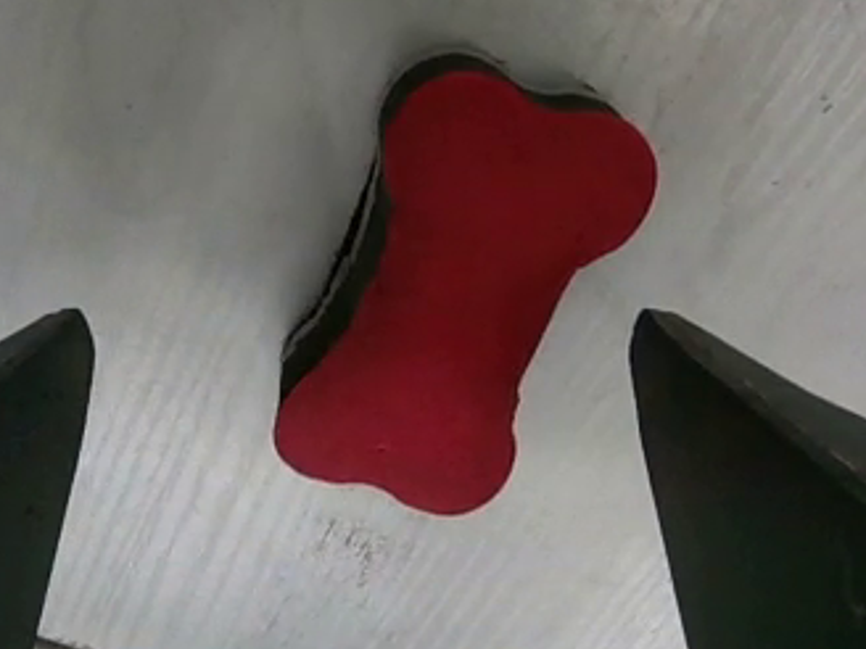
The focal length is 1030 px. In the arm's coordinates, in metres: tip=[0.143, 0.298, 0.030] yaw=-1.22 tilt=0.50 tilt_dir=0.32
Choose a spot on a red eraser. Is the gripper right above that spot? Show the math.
Red eraser: at (468, 278)
Where the gripper would land: (357, 321)
Offset right in the picture ≈ 0.017 m
Offset up in the picture ≈ 0.008 m
Picture right, in the arm's axes = (cos(yaw), sin(yaw)) = (cos(-1.22), sin(-1.22)) = (0.344, -0.939)
Picture up, in the arm's axes = (-sin(yaw), cos(yaw)) = (0.939, 0.344)
Move = offset right × picture right + offset up × picture up = 0.017 × (0.344, -0.939) + 0.008 × (0.939, 0.344) = (0.013, -0.013) m
New position = tip + move = (0.143, 0.298) + (0.013, -0.013) = (0.156, 0.285) m
Length of the move = √(0.013² + (-0.013)²) = 0.018 m
Lined up (within 0.02 m)? 0.018 < 0.02, so yes
